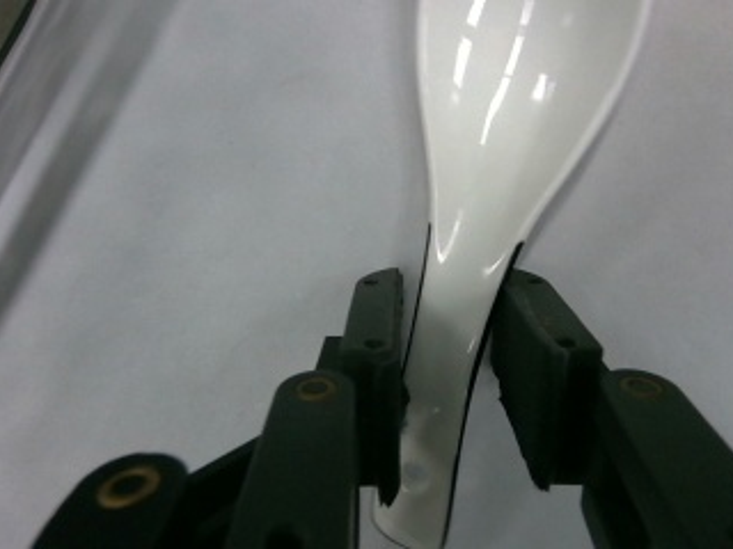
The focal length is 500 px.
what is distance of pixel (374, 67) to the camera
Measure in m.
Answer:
~0.109 metres
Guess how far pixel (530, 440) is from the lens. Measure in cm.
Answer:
~7.5 centimetres
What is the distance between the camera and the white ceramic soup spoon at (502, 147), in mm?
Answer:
~91 millimetres
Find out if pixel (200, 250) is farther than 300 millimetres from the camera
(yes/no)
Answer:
no
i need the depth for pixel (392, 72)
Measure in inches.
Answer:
~4.3 inches
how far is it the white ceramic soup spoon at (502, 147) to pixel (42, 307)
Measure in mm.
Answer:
~105 millimetres
